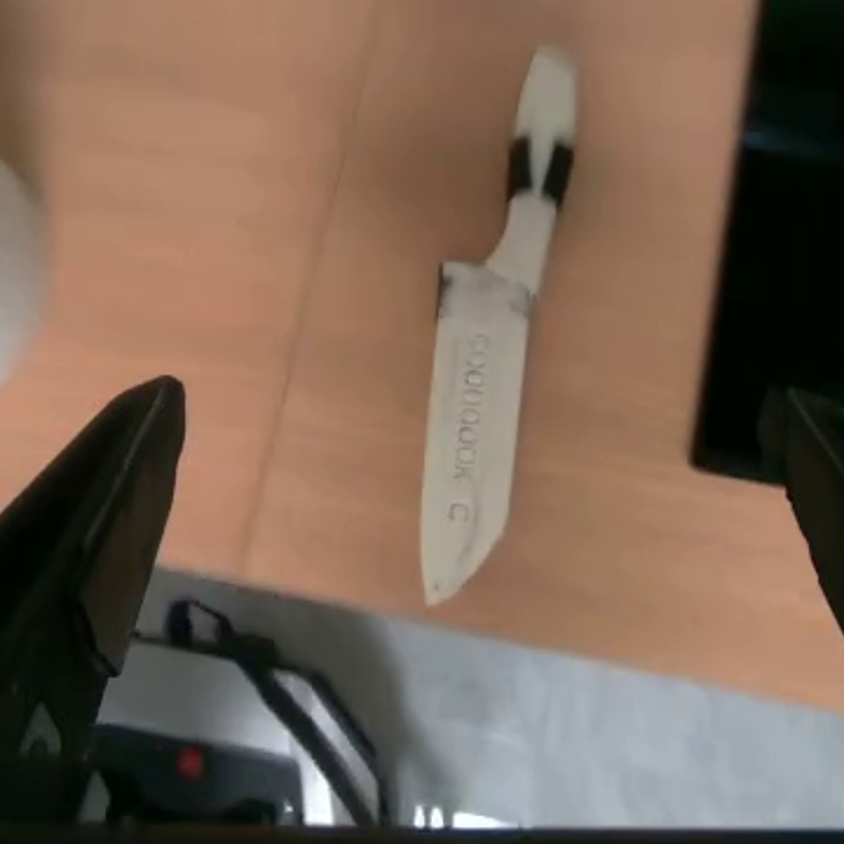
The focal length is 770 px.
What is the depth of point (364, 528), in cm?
36.5
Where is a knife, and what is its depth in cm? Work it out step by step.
Pixel: (488, 291)
Edges: (436, 604), (535, 55)
Size in pixels = √((535 - 436)² + (604 - 55)²) = 558 px
Real size ≈ 29.1 cm
Distance from the camera = focal length · real size / size in pixels = 770 · 29.1 / 558 = 40.2 cm
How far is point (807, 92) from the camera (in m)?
0.392
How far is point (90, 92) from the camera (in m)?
0.420
